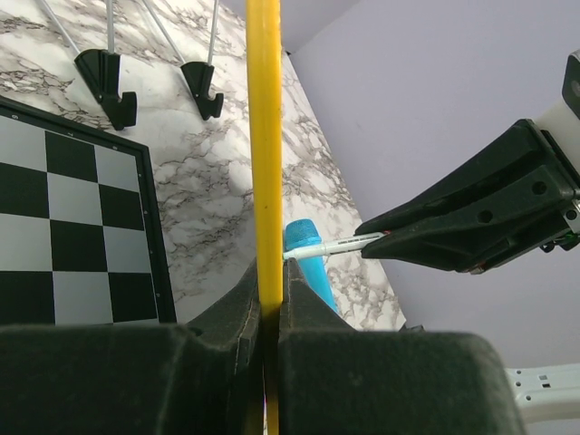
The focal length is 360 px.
Depth estimate for point (535,229), please. I need it in cm. A rough figure will do. 23cm
In terms of distance from the camera, does point (29,81) exceed point (297,78)? nope
farther from camera: point (144,121) than point (453,36)? nope
Where along the depth axis is point (343,236), counting from the camera? I need it in cm. A rough figure will do. 68cm
How far is point (535,229) from point (144,121)? I need it in cm. A rough figure will do. 36cm
Estimate the distance between the camera and point (330,28). I need it in cm. A rough figure will do. 87cm
Length of the straight line joining point (453,36) and point (343,236)? I need it in cm. A rough figure will do. 48cm
